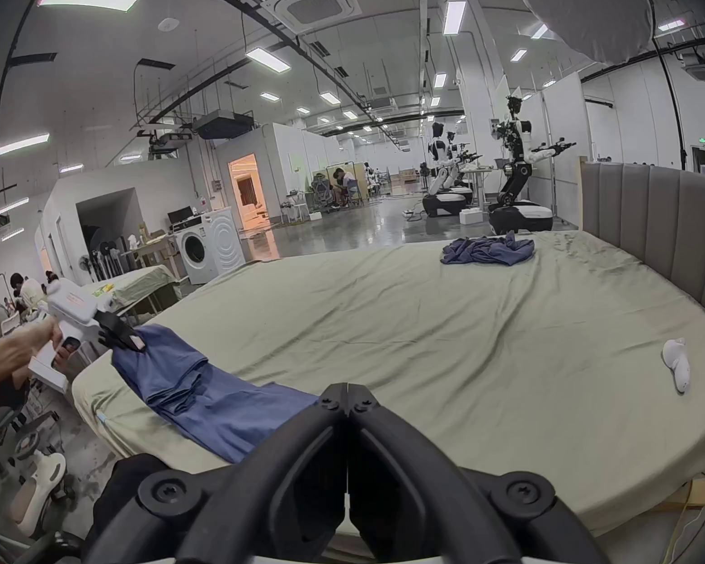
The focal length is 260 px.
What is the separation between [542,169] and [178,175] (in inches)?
343.55

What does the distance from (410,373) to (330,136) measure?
814.6 cm

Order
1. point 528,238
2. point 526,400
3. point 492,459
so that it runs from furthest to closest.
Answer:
point 528,238 → point 526,400 → point 492,459

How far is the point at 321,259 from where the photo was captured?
119.8cm

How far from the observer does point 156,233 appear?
221.99 inches

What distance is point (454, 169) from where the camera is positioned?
3.70m

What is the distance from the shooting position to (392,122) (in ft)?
21.71

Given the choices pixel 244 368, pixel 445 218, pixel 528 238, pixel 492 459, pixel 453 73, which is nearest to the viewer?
pixel 492 459

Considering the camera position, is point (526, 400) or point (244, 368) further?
point (244, 368)

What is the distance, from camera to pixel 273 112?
6577 millimetres

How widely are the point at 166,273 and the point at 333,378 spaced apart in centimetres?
184.1

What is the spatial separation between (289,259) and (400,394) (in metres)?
1.06

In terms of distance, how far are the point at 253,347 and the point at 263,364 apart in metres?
0.08

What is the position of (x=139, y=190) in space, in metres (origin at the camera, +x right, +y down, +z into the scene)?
(-5.661, -2.451, 5.007)

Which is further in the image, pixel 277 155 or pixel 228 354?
pixel 277 155

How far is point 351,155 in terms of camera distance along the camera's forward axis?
7.15 m

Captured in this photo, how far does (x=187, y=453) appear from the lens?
29.8 centimetres

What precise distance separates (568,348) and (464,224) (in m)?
3.25

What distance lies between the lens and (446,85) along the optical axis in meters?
5.67

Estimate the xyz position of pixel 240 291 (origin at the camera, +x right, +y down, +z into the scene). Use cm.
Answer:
(-45.7, 4.0, 98.9)

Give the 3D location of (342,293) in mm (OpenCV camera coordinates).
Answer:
(-31, 37, 783)

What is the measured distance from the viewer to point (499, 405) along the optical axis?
0.31m

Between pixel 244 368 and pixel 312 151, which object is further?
pixel 312 151
